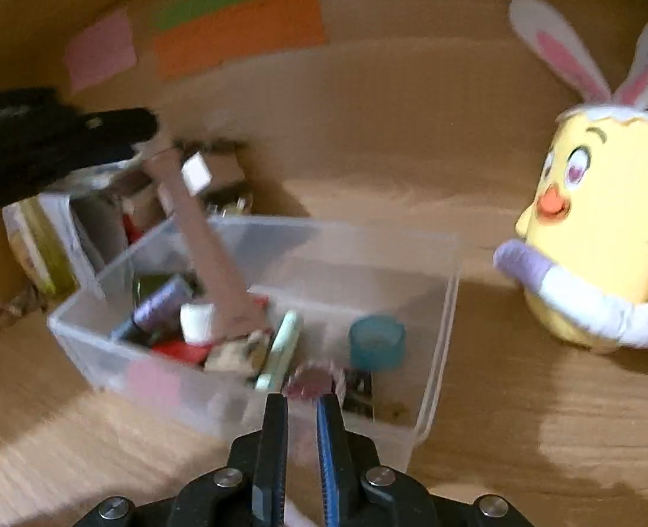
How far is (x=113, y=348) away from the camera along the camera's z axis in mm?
181

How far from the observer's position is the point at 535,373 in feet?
0.72

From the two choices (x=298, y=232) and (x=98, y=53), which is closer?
(x=298, y=232)

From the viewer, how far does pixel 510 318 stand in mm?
271

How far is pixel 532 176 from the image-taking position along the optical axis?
30.5 cm

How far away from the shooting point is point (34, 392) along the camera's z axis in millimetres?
250

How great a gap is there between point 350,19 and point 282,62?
3.25 inches

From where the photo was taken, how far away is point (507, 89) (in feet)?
0.89

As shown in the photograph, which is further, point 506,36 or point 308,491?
point 506,36

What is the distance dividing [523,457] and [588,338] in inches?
3.57

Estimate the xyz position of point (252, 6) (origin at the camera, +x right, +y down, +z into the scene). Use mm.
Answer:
(-65, -265, 301)

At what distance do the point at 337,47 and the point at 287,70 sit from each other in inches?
2.24

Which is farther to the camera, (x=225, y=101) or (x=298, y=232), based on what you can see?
(x=225, y=101)

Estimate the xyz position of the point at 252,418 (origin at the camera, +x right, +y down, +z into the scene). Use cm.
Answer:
(-3.4, 7.5, 16.3)

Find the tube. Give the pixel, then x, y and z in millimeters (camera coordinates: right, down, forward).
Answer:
(209, 255), at (-58, -5, 181)

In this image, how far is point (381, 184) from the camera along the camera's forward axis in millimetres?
369

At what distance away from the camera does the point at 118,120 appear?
5.79 inches

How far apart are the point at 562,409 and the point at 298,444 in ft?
0.57

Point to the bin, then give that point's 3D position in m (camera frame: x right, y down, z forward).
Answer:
[440, 338], at (0.055, 0.033, 0.162)
